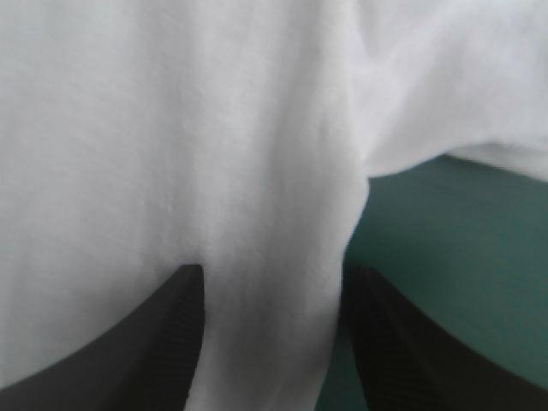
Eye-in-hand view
I need to point straight at the T-shirt at 172,128. How much left/right, how much up/down (centimeters)?
Answer: left 3.0 centimetres, up 4.6 centimetres
How far forward of the tool tip is the T-shirt at 172,128, along the tool axis (centimeters)?
Answer: ~1.3 centimetres
